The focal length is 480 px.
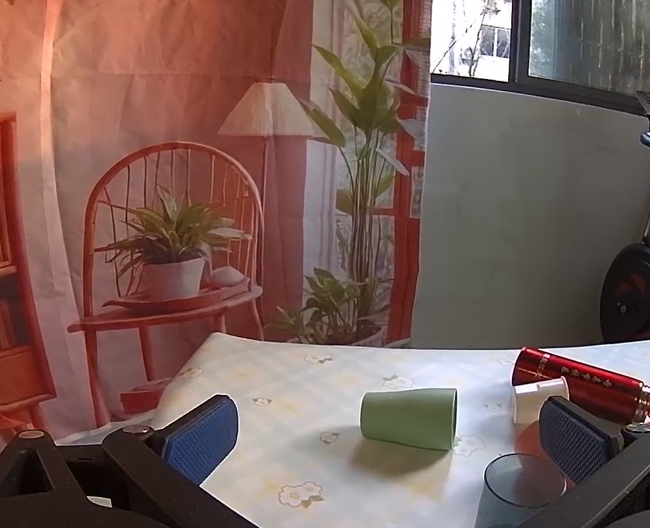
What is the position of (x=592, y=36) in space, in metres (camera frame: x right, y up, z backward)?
(1.056, 0.955, -1.583)

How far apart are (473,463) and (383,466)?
10.0 centimetres

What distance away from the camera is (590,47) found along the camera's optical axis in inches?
62.67

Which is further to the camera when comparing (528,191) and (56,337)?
(528,191)

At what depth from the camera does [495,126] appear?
1509mm

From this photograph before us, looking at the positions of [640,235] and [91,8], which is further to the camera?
[640,235]

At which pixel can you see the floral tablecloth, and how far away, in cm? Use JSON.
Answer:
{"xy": [281, 367], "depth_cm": 69.3}

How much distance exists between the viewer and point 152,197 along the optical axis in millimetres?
924

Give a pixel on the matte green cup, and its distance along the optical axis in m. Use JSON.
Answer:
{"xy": [409, 419], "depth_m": 0.489}

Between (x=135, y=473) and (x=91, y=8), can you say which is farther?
(x=91, y=8)

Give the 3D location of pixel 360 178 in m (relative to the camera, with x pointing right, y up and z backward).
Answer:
(0.087, 0.216, -1.199)

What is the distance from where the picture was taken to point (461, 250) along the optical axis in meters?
1.630

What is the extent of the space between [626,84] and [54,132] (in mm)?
2023

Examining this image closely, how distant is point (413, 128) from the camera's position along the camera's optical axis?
4.099ft

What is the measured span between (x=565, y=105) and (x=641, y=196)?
0.478 m

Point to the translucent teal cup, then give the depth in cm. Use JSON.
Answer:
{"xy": [515, 496], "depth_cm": 31.1}

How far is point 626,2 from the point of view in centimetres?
152.0

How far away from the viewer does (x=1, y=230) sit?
29.50 inches

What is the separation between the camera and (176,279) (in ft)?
3.270

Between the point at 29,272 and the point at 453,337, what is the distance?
141.1 cm
